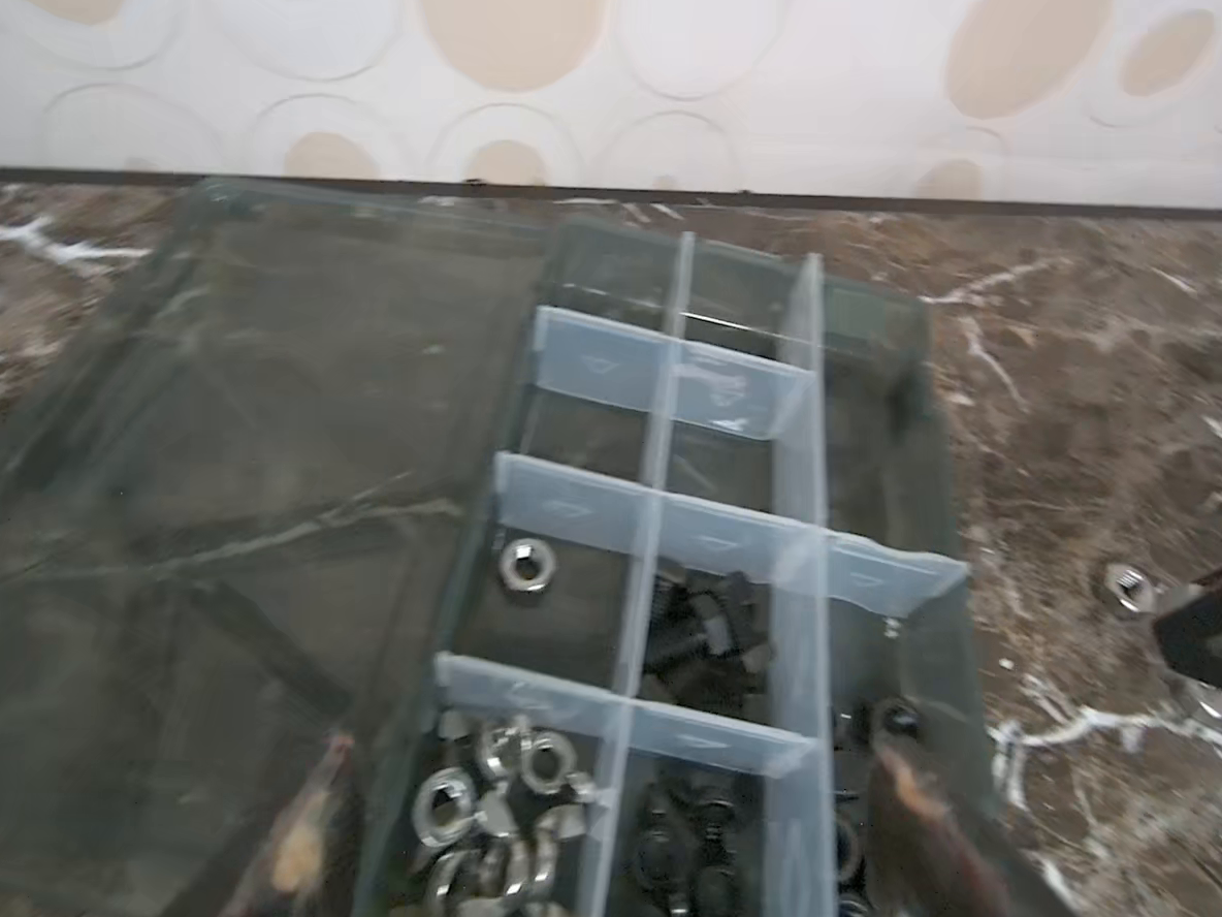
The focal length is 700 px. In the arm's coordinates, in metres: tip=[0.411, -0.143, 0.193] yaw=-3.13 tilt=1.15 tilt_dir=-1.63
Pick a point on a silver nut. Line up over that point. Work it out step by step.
Silver nut: pixel (526, 566)
Where the gripper would land: (527, 895)
Error right in the picture ≈ -0.008 m
Error up in the picture ≈ 0.111 m
Picture right, in the arm's axes = (cos(yaw), sin(yaw)) = (cos(-3.13), sin(-3.13)) = (-1.000, -0.012)
Picture up, in the arm's axes = (-sin(yaw), cos(yaw)) = (0.012, -1.000)
Move = error right × picture right + error up × picture up = -0.008 × (-1.000, -0.012) + 0.111 × (0.012, -1.000) = (0.009, -0.111) m
Target = tip + move = (0.411, -0.143) + (0.009, -0.111) = (0.420, -0.254) m
Length of the move = √(0.009² + (-0.111)²) = 0.111 m
Lined up before the move (within 0.02 m)? 0.111 ≥ 0.02, so no
